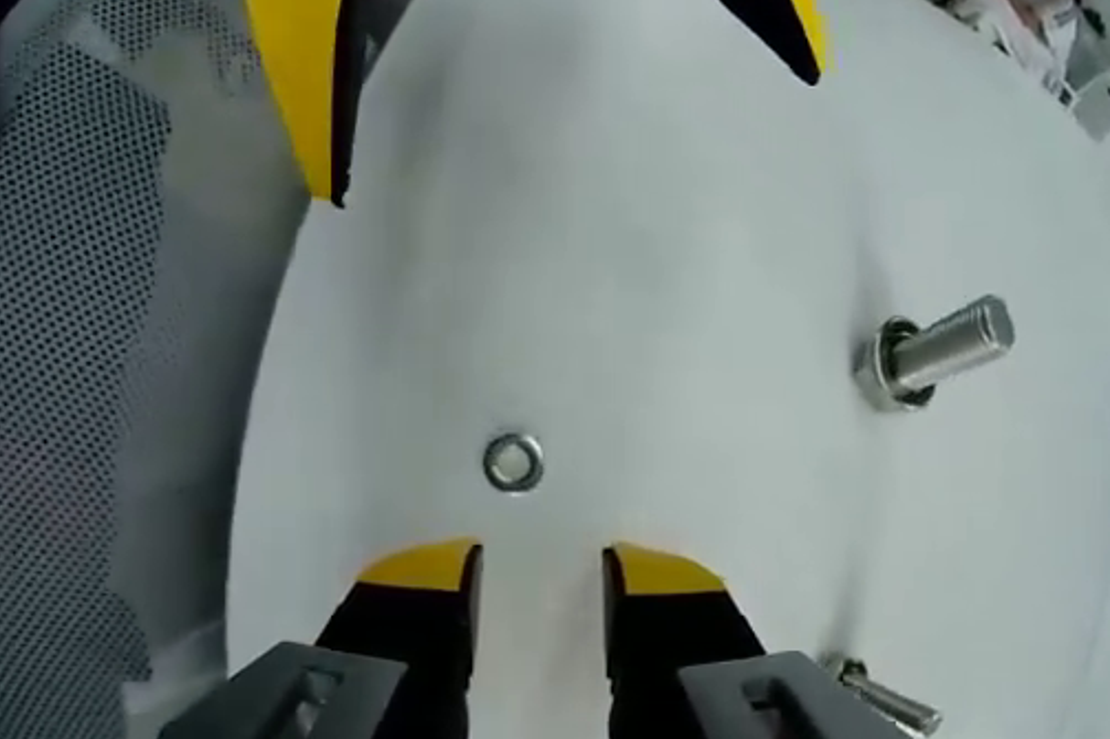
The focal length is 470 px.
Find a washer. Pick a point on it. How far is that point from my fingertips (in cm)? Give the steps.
Where the fingertips would meet: at (536, 557), depth ≈ 12.5 cm
Washer: at (513, 457), depth ≈ 14.6 cm
Forward = object depth - fingertip depth = 14.6 - 12.5 = 2.1 cm
Right of the fingertips ≈ -0.7 cm
Down from the fingertips ≈ -2.6 cm
Straight-line distance = √(forward² + right² + down²) = √(2.1² + (-0.7)² + (-2.6)²) = 3.4 cm
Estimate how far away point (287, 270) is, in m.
0.171
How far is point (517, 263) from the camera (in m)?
0.165
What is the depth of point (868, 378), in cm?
13.8
